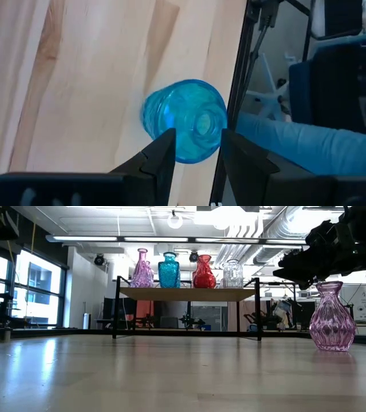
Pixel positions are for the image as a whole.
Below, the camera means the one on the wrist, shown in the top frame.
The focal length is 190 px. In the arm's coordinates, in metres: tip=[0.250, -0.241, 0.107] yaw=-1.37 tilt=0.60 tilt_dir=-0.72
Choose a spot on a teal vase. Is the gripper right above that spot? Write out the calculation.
Teal vase: at (186, 120)
Going straight down, the gripper lands at: (148, 122)
Offset right in the image ≈ 0.008 m
Offset up in the image ≈ 0.008 m
Image right, in the arm's axes = (cos(yaw), sin(yaw)) = (cos(-1.37), sin(-1.37)) = (0.199, -0.980)
Image up, in the arm's axes = (-sin(yaw), cos(yaw)) = (0.980, 0.199)
Move = offset right * image right + offset up * image up = 0.008 * (0.199, -0.980) + 0.008 * (0.980, 0.199) = (0.009, -0.006) m
Target = tip + move = (0.250, -0.241) + (0.009, -0.006) = (0.259, -0.247) m
Length of the move = sqrt(0.009^2 + (-0.006)^2) = 0.011 m
Lined up (within 0.02 m)? 0.011 < 0.02, so yes
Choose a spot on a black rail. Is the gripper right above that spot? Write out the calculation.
Black rail: at (231, 103)
Going straight down, the gripper lands at: (148, 122)
Offset right in the image ≈ 0.129 m
Offset up in the image ≈ 0.022 m
Image right, in the arm's axes = (cos(yaw), sin(yaw)) = (cos(-1.37), sin(-1.37)) = (0.199, -0.980)
Image up, in the arm's axes = (-sin(yaw), cos(yaw)) = (0.980, 0.199)
Move = offset right * image right + offset up * image up = 0.129 * (0.199, -0.980) + 0.022 * (0.980, 0.199) = (0.047, -0.122) m
Target = tip + move = (0.250, -0.241) + (0.047, -0.122) = (0.297, -0.363) m
Length of the move = sqrt(0.047^2 + (-0.122)^2) = 0.131 m
Lined up (within 0.02 m)? 0.131 >= 0.02, so no
